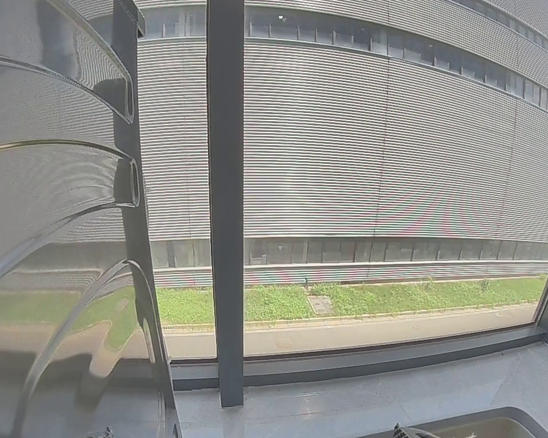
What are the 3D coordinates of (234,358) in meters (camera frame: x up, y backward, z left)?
(-0.349, -0.687, 0.099)

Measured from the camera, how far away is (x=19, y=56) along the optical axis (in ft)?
0.332

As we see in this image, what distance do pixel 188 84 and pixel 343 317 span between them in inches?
31.61

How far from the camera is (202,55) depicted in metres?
0.646

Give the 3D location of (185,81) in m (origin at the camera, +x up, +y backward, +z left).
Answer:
(0.320, -0.651, 0.194)

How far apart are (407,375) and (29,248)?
42.77 inches

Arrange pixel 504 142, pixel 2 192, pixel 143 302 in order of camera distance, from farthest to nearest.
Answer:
pixel 504 142 > pixel 143 302 > pixel 2 192

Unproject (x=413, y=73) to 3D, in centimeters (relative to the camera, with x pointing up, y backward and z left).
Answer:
(42.0, -78.5, -38.9)

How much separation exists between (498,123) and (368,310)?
0.774 meters

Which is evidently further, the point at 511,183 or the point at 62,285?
the point at 511,183

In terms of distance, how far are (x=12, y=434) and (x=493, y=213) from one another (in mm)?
1253

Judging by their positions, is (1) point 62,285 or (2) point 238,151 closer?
(1) point 62,285

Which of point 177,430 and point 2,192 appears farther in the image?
point 177,430

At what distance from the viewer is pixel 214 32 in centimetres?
53.5

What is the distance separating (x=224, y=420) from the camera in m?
0.673

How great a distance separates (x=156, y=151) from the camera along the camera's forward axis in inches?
27.04

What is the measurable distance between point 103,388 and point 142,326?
11.2cm

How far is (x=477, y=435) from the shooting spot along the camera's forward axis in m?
0.336

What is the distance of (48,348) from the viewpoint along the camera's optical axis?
111 millimetres

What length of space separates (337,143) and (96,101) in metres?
0.677

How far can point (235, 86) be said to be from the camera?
1.850 ft

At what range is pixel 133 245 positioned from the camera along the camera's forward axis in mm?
271

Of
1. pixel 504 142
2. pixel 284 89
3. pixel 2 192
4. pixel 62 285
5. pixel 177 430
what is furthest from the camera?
pixel 504 142
